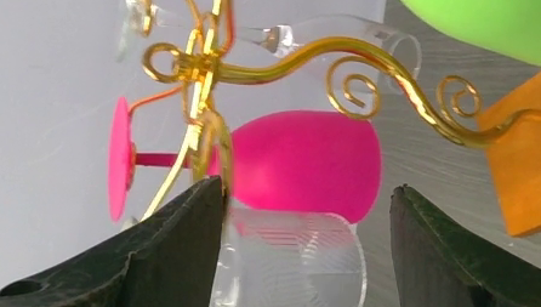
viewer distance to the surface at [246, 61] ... 27.7 in
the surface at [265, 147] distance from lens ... 13.5 in
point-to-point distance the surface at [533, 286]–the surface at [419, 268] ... 1.2 in
